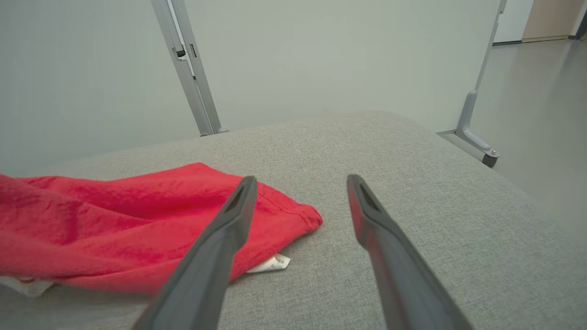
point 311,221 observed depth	21.3 centimetres
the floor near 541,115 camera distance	119.5 centimetres
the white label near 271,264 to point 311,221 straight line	5.2 centimetres
